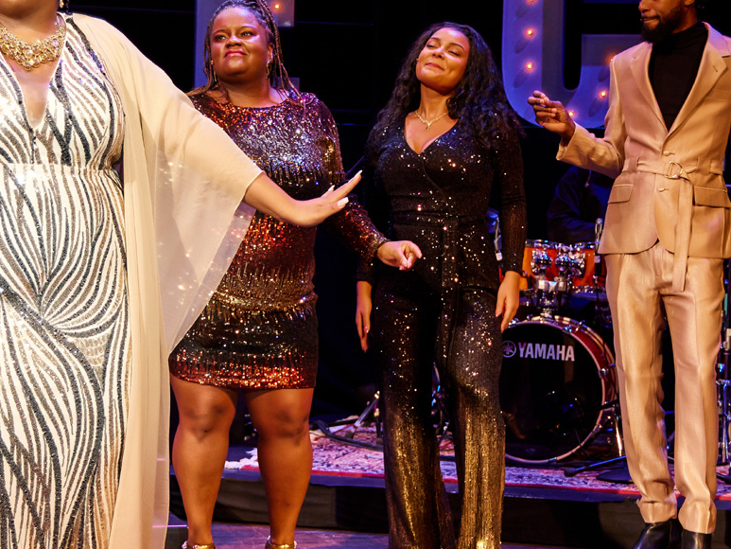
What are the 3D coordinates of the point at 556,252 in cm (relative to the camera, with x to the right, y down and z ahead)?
(100, -12, 616)

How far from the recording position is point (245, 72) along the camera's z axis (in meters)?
3.64

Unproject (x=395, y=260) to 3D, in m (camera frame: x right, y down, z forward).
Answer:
(0.09, -0.04, 3.45)

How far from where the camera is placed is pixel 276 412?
366 cm

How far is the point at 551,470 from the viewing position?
6015 millimetres

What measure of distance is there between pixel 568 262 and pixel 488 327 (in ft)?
7.78

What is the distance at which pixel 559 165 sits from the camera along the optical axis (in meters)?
7.88

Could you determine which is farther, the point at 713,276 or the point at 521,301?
the point at 521,301

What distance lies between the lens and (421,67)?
3.96 meters

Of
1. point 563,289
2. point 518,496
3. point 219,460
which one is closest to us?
point 219,460

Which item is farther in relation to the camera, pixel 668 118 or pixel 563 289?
pixel 563 289

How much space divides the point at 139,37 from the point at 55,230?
18.0 feet

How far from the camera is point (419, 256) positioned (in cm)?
328

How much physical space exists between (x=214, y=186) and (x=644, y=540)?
2.37m

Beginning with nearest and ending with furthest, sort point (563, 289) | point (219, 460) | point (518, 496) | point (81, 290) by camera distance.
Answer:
point (81, 290)
point (219, 460)
point (518, 496)
point (563, 289)

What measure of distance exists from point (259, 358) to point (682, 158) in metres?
1.66

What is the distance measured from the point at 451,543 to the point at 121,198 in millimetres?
2145

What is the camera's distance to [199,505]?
144 inches

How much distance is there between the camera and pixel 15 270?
7.10 ft

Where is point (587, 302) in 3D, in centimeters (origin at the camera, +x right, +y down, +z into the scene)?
(120, 15, 639)

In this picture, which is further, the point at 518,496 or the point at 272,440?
the point at 518,496

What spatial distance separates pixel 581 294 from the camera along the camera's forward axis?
6312mm

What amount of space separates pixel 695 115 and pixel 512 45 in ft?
10.5
